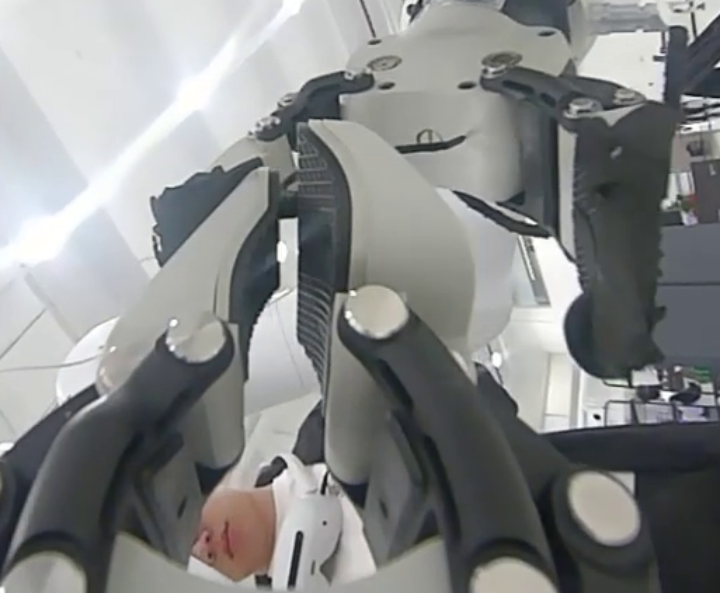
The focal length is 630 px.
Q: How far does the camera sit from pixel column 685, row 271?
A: 14.0 feet
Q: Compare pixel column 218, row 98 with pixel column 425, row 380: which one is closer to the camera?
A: pixel column 425, row 380
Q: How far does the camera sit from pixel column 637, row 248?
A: 0.5 feet
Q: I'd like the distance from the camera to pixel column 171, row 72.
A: 16.5 feet
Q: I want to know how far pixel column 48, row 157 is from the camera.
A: 14.7 feet
